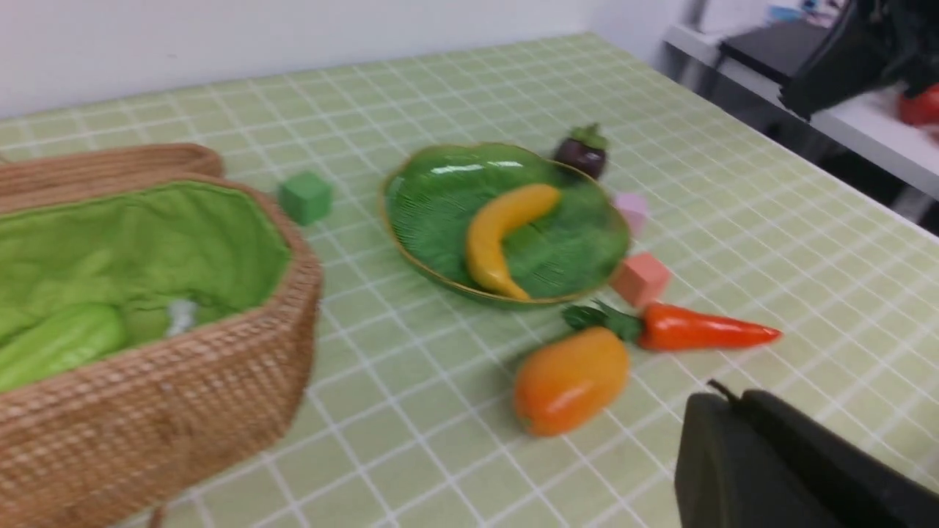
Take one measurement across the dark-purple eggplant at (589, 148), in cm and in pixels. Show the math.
True size ≈ 4.6 cm
Edge pixels: (567, 138), (606, 156)
Size in pixels = √((606 − 567)² + (156 − 138)²) = 43 px
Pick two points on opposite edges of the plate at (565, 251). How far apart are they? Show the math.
True size ≈ 24.5 cm
Edge pixels: (386, 178), (615, 271)
Size in pixels = √((615 − 386)² + (271 − 178)²) = 247 px
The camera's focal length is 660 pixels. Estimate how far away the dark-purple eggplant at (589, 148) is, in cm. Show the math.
Depth = focal length × true size ÷ size in pixels = 660 × 4.6 ÷ 43 = 70.6 cm
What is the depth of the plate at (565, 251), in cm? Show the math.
Depth = focal length × true size ÷ size in pixels = 660 × 24.5 ÷ 247 = 65.5 cm
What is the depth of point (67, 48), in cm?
69.1
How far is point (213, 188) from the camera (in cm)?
44.8
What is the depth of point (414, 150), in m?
0.794
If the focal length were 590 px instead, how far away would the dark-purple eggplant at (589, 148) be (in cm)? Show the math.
Depth = focal length × true size ÷ size in pixels = 590 × 4.6 ÷ 43 = 63.1 cm
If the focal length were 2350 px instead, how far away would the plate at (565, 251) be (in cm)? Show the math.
Depth = focal length × true size ÷ size in pixels = 2350 × 24.5 ÷ 247 = 233.1 cm
